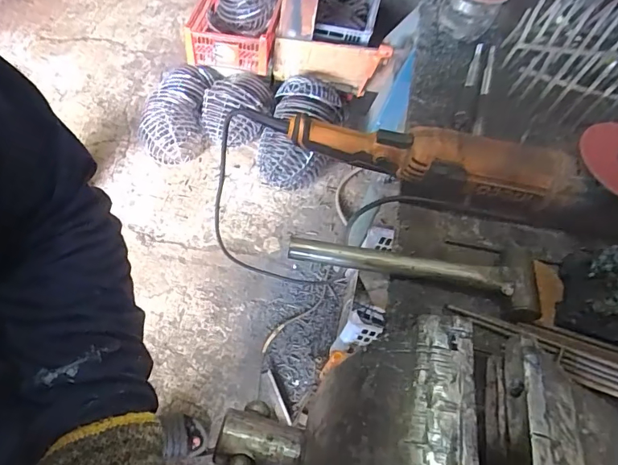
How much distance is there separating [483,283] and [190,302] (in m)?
1.052

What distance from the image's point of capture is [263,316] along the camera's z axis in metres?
1.376

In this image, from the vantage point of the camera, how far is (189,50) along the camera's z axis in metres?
1.664

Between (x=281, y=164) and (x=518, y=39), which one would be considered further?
(x=281, y=164)

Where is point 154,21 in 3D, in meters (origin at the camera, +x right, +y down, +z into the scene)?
(-0.718, -0.973, 2.031)

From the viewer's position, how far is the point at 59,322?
27.0 centimetres

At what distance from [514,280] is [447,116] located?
0.812 feet

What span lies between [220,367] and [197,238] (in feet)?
1.466

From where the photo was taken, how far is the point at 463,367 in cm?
21.8

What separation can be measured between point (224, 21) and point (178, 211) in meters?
0.772

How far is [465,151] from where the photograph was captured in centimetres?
50.3

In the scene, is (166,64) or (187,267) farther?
(166,64)

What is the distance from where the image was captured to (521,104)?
64.9cm

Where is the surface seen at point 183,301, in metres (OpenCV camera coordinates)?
(-0.391, 0.214, 1.365)

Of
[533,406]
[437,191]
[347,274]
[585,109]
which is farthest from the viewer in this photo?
[347,274]

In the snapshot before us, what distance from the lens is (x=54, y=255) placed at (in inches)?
11.01

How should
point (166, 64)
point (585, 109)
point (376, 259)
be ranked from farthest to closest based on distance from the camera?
point (166, 64), point (585, 109), point (376, 259)

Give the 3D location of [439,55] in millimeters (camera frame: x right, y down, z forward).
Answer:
(181, -253, 685)

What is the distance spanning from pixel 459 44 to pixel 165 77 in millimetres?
1391

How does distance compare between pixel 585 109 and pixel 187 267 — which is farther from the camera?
pixel 187 267

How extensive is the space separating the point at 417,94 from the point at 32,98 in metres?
0.487

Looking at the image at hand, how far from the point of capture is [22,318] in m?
0.274

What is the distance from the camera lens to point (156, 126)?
5.283 ft
